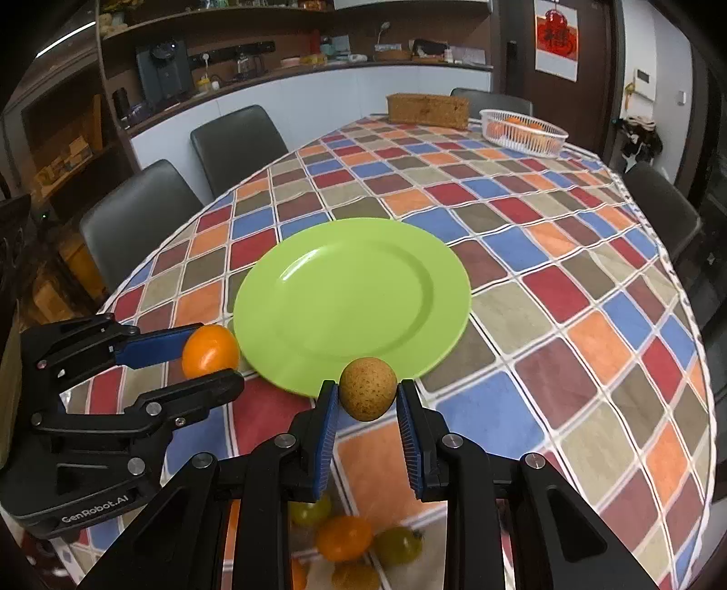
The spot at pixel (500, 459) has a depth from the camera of 72 mm.
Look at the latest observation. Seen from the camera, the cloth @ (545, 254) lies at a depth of 289 mm.
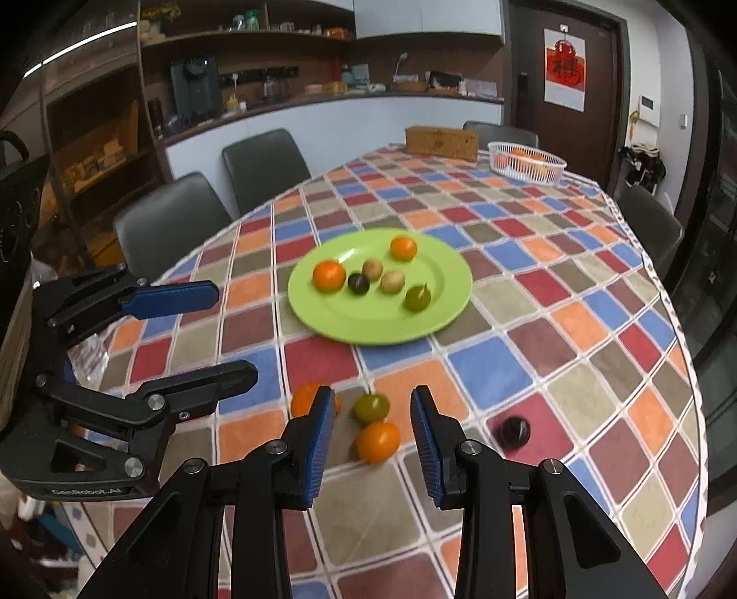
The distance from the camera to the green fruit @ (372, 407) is 209 mm.
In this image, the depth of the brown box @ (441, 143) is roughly 811 mm.
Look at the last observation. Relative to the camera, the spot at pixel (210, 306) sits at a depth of 148 mm.
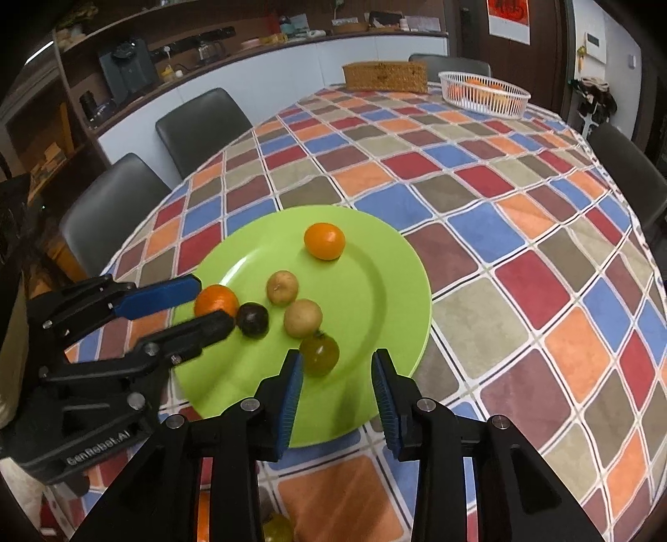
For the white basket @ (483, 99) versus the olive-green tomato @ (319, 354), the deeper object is the white basket.
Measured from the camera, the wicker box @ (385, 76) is 559 mm away.
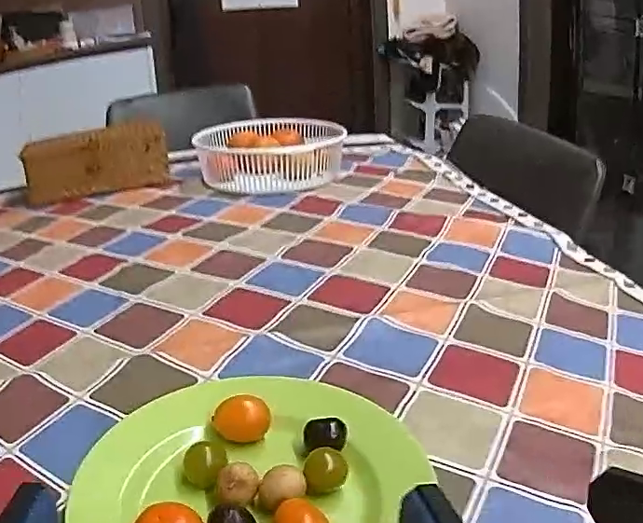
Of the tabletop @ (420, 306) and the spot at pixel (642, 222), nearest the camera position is the tabletop @ (420, 306).
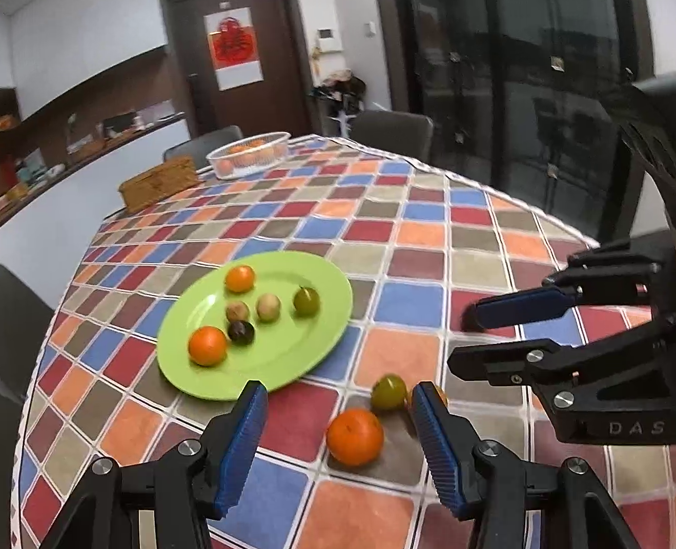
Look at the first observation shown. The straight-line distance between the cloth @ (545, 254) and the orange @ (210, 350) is 351 mm.
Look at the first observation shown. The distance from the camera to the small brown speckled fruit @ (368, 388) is 112 mm.
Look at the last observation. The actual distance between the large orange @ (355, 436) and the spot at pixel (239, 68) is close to 2524 mm.
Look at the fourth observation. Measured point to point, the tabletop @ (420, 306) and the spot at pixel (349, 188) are 399 mm apart.
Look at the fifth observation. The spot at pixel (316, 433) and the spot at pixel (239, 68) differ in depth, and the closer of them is the spot at pixel (316, 433).
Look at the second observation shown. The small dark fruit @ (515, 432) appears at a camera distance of 184 mm.
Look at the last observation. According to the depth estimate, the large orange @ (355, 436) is 181 mm from the camera.
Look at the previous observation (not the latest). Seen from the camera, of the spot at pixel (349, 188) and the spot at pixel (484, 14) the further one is the spot at pixel (484, 14).
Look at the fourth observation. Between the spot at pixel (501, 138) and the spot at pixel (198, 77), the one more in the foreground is the spot at pixel (501, 138).
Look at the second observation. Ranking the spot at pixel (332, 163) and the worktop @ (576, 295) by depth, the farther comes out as the spot at pixel (332, 163).
